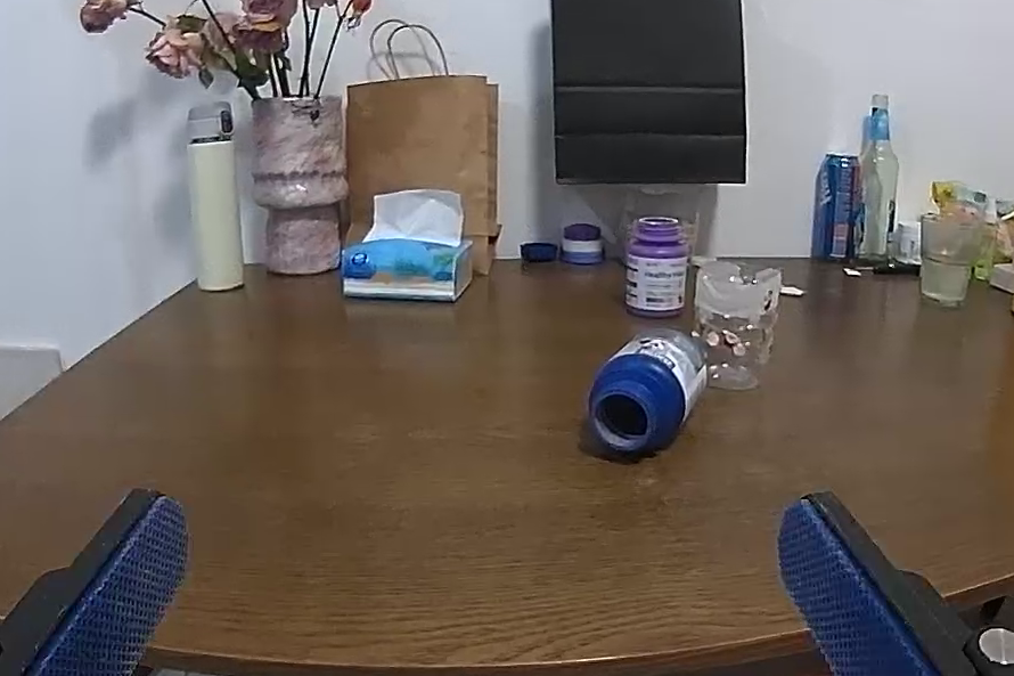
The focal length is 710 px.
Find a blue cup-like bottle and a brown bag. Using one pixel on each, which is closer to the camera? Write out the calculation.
Blue cup-like bottle: at (640, 401), depth: about 40.6 cm
Brown bag: at (413, 129), depth: about 93.1 cm
Comparison: 40.6 < 93.1
Answer: blue cup-like bottle
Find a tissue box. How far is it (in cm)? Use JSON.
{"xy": [374, 268], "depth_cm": 79.6}
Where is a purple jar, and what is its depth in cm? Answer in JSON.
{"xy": [659, 242], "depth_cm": 71.2}
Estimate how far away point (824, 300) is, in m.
0.782
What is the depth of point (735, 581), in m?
0.302
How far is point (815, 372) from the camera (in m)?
0.560
